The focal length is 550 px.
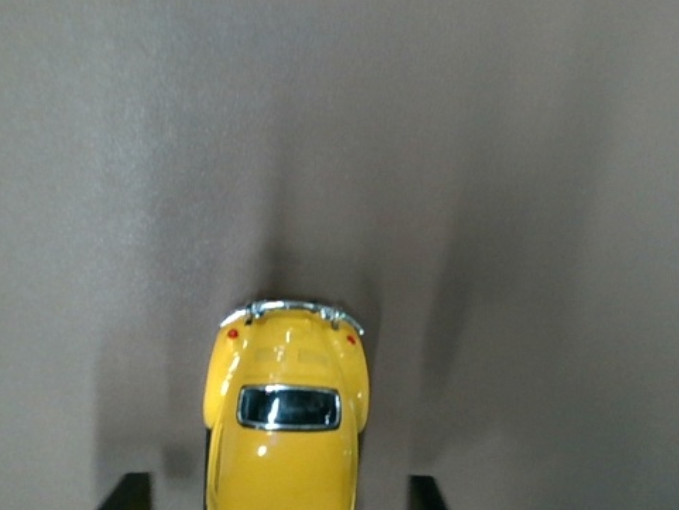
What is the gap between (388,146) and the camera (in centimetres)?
16.1

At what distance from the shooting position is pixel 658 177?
0.17 metres

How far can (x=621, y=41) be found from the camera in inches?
6.55

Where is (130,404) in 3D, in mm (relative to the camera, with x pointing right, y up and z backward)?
(-63, -45, -160)

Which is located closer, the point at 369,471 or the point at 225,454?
the point at 225,454

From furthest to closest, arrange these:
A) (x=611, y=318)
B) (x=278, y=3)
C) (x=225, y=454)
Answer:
(x=611, y=318) → (x=278, y=3) → (x=225, y=454)

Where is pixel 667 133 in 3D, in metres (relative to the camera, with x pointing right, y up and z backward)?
(0.099, 0.036, -0.171)

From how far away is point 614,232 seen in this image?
173mm

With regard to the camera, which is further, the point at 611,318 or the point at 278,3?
the point at 611,318

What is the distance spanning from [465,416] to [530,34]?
116mm

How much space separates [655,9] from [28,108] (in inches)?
7.10

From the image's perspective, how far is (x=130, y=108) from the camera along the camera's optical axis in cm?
15.1

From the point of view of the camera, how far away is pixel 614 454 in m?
0.18

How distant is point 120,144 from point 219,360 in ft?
0.22

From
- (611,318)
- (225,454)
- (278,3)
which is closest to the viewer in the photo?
(225,454)

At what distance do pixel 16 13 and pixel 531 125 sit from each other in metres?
0.15

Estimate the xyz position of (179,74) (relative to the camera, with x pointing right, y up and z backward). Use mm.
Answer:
(-44, 50, -152)

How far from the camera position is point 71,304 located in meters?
0.15

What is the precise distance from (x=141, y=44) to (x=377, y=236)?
0.277 ft

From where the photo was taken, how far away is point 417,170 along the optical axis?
0.16 m

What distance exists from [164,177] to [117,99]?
0.02 metres

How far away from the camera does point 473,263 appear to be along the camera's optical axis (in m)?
0.17

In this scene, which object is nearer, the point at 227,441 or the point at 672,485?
the point at 227,441
